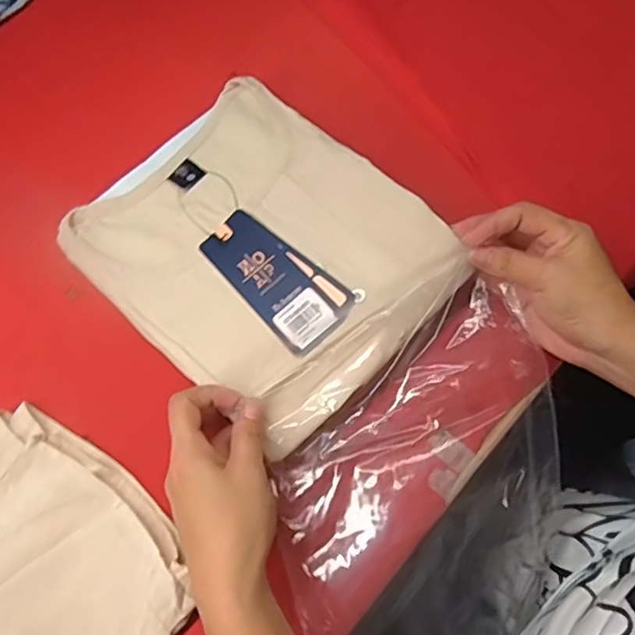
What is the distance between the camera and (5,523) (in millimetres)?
378

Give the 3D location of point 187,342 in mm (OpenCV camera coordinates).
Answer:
(-91, 18, 406)

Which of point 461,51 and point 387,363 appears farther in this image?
point 461,51

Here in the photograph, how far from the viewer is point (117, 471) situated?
39.9cm

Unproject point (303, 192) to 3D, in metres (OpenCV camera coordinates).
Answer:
(-0.011, -0.094, 0.450)

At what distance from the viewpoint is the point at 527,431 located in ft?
1.336

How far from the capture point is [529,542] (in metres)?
0.518

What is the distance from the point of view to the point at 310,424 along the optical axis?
0.386m

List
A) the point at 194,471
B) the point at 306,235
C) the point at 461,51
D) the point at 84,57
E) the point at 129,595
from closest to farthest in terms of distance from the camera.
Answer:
the point at 194,471, the point at 129,595, the point at 306,235, the point at 461,51, the point at 84,57

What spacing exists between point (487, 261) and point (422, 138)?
15.4 cm

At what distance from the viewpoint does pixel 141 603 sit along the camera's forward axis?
0.362 m

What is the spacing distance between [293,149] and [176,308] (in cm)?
16.0

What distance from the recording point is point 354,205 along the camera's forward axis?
1.417 feet

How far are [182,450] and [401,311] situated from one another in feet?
0.567

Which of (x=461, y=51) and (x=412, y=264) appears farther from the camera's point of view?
(x=461, y=51)

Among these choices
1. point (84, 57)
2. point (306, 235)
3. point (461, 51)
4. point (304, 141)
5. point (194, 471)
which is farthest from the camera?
point (84, 57)

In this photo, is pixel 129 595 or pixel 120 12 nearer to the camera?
pixel 129 595

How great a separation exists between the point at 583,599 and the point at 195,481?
249 mm

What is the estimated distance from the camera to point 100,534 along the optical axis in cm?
38.1

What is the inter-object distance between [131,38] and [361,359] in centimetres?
41.9

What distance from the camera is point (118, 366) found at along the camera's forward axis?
464 mm

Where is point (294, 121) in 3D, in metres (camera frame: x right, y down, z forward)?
(-0.019, -0.158, 0.483)

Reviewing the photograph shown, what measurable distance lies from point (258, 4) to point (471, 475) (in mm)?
467
